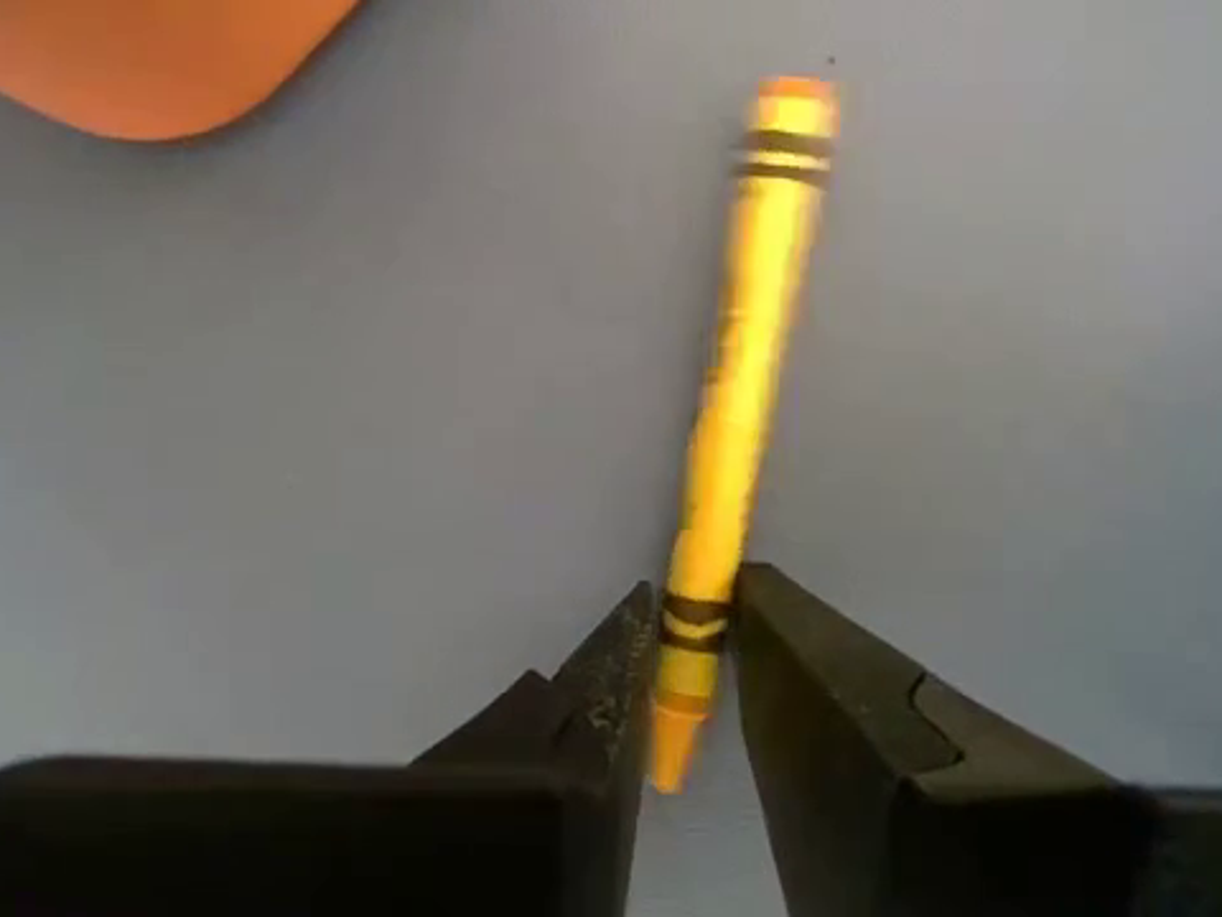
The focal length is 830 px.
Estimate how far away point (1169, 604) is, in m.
0.106
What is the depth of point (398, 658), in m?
0.109
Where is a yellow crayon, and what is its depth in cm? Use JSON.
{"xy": [785, 151], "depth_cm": 9.7}
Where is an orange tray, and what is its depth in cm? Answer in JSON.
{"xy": [133, 67], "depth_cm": 8.7}
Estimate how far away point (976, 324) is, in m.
0.110
